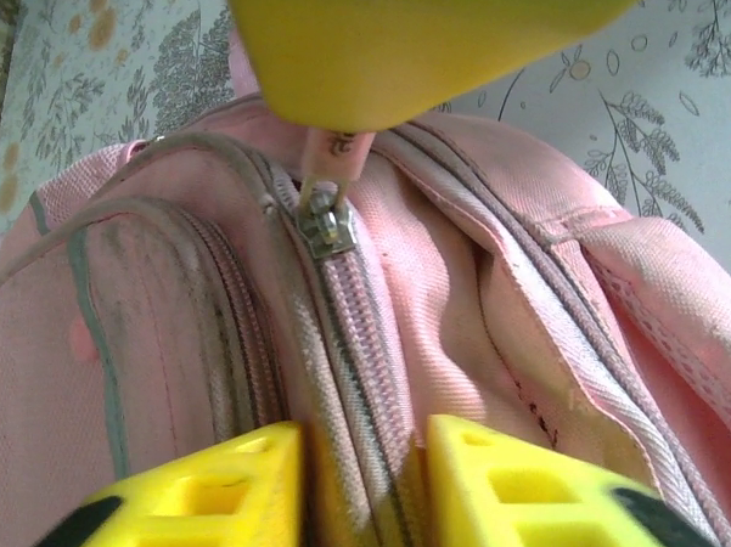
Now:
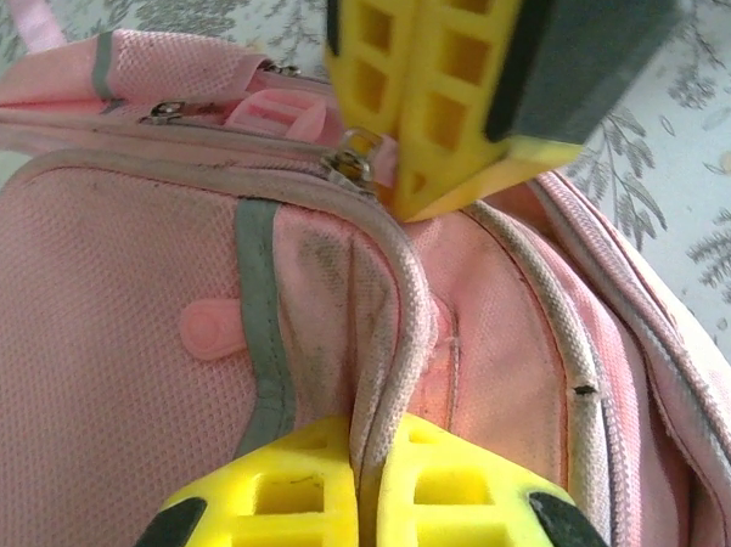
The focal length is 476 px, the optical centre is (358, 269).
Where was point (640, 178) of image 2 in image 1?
[664, 175]
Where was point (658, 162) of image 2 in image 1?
[683, 151]
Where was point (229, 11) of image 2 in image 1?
[227, 80]
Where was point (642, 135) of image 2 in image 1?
[660, 123]
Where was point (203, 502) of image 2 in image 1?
on the gripper
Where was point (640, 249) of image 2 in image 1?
hidden
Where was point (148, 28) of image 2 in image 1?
[165, 115]
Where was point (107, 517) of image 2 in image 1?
out of view
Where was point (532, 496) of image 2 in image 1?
on the gripper
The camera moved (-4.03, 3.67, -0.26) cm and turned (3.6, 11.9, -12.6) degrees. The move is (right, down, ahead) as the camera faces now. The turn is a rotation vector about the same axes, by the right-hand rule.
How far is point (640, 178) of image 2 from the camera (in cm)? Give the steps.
Same point in image 1: (664, 175)
Lens distortion: small
Without the rotation = (664, 175) rotated by (-3.6, -11.9, 12.6) degrees = (547, 265)
Disparity in x = 547 - 640 = -93 px
Pixels from centre = 547 - 358 = 189 px
Depth = (focal length · move right - pixels from centre · move ahead) / disparity = (476 · (-4.03) - 189 · (-0.26)) / (-93) = (-1918.28 - (-49.14)) / (-93) = -1869.14 / (-93) = 20.1 cm
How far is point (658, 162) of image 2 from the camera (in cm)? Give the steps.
Same point in image 1: (683, 151)
Lens distortion: small
Without the rotation = (683, 151) rotated by (-3.6, -11.9, 12.6) degrees = (565, 248)
Disparity in x = 565 - 658 = -93 px
Pixels from centre = 565 - 358 = 207 px
Depth = (focal length · move right - pixels from centre · move ahead) / disparity = (476 · (-4.03) - 207 · (-0.26)) / (-93) = (-1918.28 - (-53.82)) / (-93) = -1864.46 / (-93) = 20.0 cm
